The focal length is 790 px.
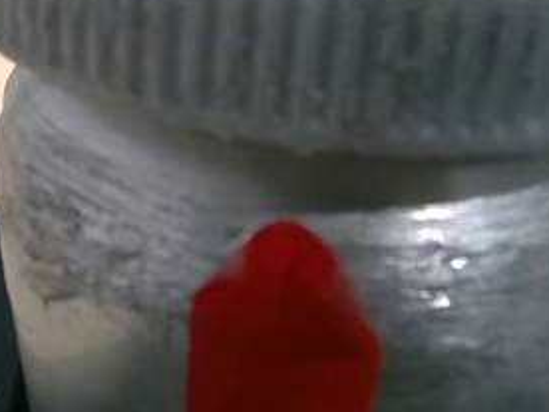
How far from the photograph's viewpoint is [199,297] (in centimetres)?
6.0

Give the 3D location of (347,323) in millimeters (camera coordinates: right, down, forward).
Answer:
(5, 9, 60)

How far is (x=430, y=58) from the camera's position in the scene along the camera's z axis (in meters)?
0.053

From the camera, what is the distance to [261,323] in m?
0.059

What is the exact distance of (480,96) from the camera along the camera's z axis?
0.055 meters

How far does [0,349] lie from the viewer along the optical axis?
64 mm

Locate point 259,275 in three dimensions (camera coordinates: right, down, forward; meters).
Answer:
(-0.001, 0.005, 0.059)

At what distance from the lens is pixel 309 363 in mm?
60

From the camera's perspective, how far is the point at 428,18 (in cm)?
5.2

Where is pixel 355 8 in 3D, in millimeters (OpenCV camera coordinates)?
(5, -13, 52)

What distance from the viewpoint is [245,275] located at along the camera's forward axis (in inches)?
2.33

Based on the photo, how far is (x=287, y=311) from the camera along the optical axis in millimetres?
59
